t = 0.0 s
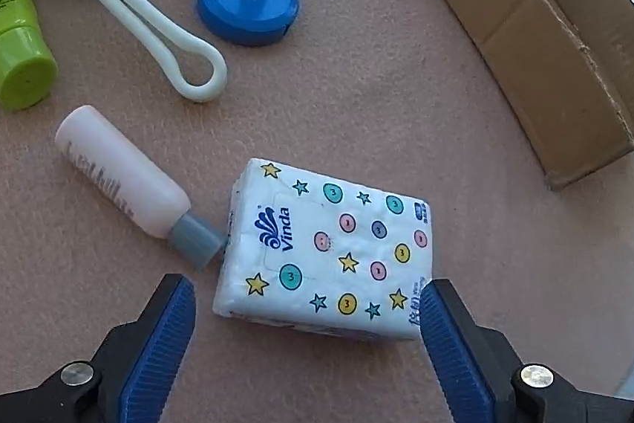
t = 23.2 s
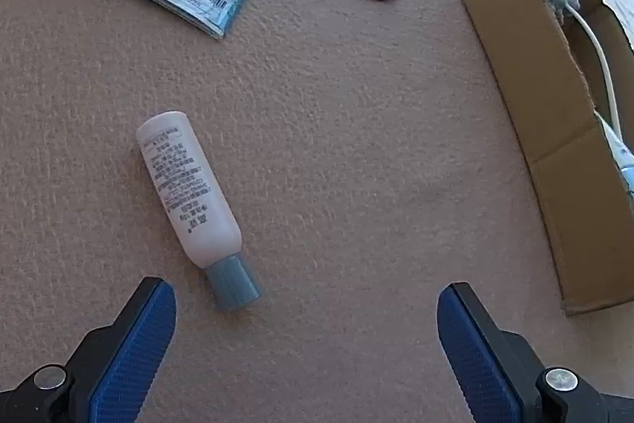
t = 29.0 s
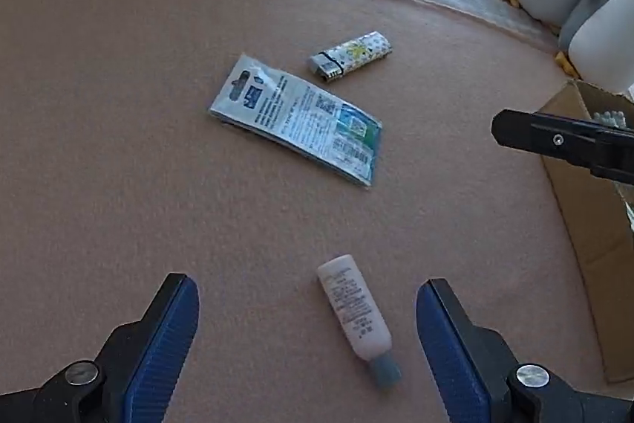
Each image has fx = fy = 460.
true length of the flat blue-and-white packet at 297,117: 11.0 cm.
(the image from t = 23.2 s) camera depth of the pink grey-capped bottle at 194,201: 14.9 cm.
